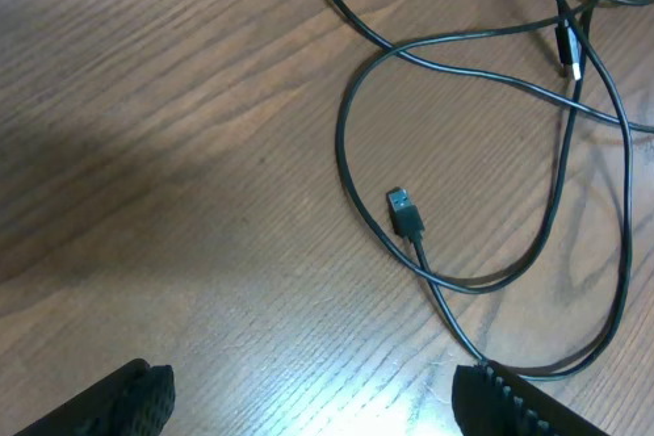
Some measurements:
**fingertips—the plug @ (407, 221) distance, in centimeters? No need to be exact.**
About 18 cm.

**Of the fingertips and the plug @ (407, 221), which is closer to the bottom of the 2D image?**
The fingertips.

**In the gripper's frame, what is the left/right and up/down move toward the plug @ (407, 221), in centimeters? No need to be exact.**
Right 6 cm and down 4 cm.

